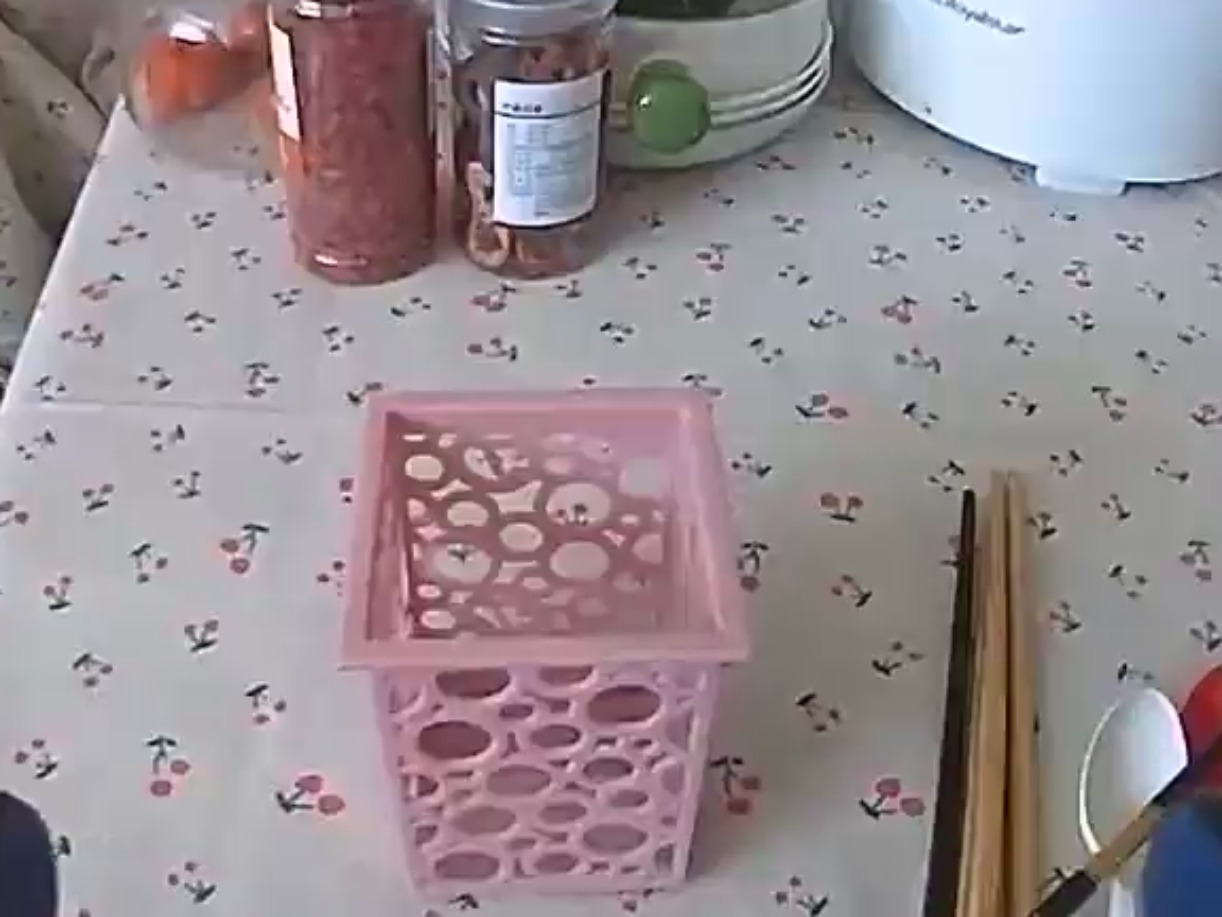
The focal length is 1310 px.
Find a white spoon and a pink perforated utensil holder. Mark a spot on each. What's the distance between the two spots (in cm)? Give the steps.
White spoon: at (1140, 733), depth: about 34.0 cm
Pink perforated utensil holder: at (539, 569), depth: about 32.3 cm
Difference in the image plane: about 17.5 cm
Depth difference = 34.0 - 32.3 = 1.7 cm
Distance = sqrt(difference in the image plane^2 + depth difference^2) = sqrt(17.5^2 + 1.7^2) = 17.6 cm
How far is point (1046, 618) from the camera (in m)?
0.378
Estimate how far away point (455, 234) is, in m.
0.502
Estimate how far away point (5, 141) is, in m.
0.595
